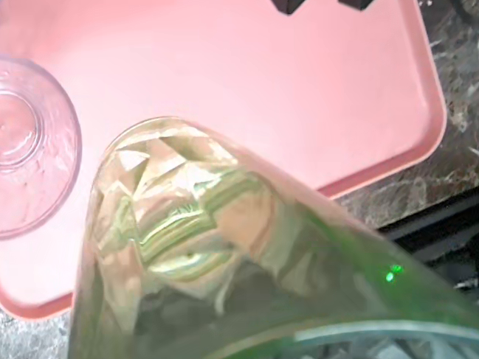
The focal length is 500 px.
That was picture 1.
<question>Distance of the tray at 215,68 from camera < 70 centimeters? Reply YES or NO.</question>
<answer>YES</answer>
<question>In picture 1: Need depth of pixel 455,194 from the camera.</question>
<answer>Looks like 50 centimeters.</answer>
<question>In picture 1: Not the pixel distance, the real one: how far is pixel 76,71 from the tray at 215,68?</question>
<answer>My estimate is 11 centimeters.</answer>
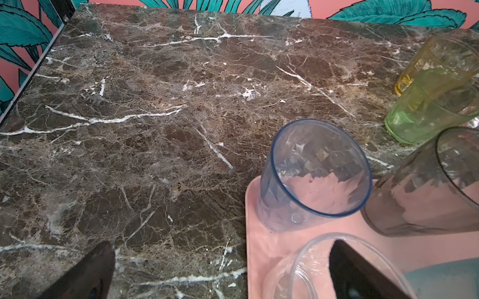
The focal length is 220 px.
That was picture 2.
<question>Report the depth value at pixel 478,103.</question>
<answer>33 centimeters, roughly.</answer>
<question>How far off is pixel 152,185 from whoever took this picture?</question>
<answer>Estimated at 31 centimeters.</answer>
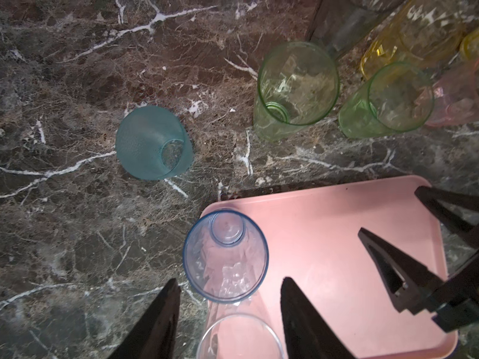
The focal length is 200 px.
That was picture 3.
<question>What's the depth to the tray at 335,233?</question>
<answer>It's roughly 34 centimeters from the lens.</answer>
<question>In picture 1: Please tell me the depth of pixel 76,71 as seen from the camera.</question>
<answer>Looks like 35 centimeters.</answer>
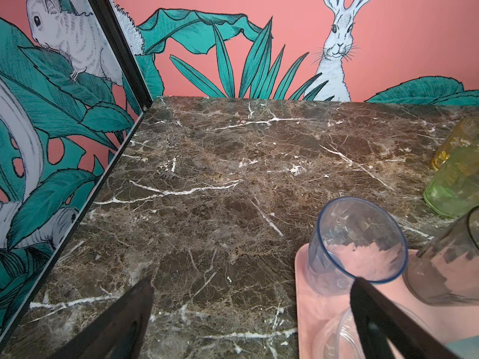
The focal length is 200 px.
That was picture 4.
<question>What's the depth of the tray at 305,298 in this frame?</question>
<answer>I'd estimate 29 centimeters.</answer>
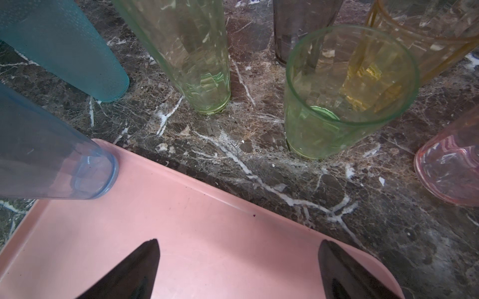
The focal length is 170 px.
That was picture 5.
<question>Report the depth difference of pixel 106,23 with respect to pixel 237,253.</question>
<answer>Looks like 17 centimeters.</answer>
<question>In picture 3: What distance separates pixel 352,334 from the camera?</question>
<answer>Around 34 centimeters.</answer>
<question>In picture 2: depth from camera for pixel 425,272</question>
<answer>Roughly 26 centimeters.</answer>
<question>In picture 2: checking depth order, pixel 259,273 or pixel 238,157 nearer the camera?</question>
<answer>It's pixel 259,273.</answer>
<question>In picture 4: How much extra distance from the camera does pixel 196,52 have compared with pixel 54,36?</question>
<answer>It's 14 centimeters deeper.</answer>
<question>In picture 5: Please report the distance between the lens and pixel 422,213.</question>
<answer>I'd estimate 16 centimeters.</answer>
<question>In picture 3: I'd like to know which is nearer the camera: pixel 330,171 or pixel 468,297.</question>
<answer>Pixel 468,297 is nearer.</answer>
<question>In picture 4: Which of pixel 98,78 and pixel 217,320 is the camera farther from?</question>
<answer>Pixel 98,78 is the more distant one.</answer>
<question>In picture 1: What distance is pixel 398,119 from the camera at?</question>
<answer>It's roughly 47 centimeters from the lens.</answer>
